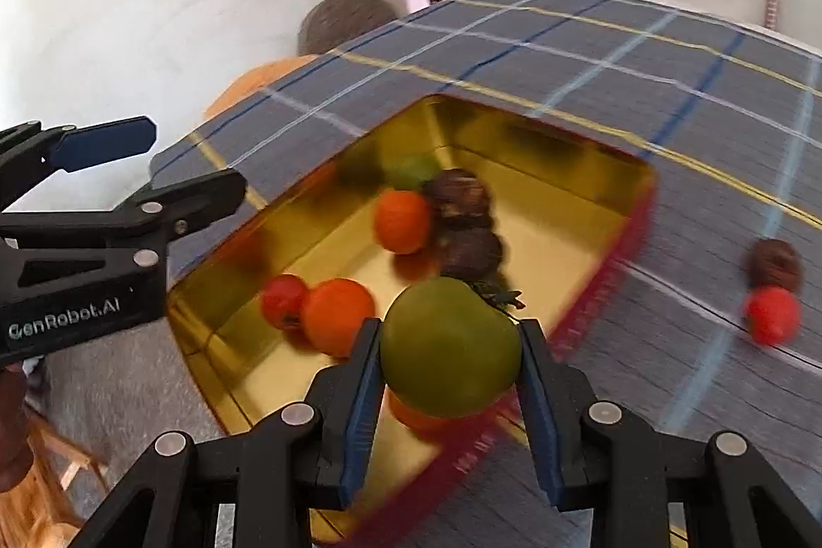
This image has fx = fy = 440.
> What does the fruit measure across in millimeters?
34 millimeters.
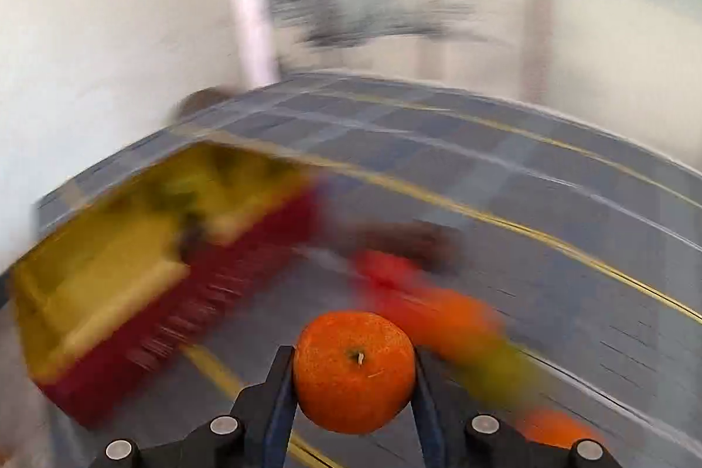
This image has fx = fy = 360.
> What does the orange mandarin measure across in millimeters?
34 millimeters.
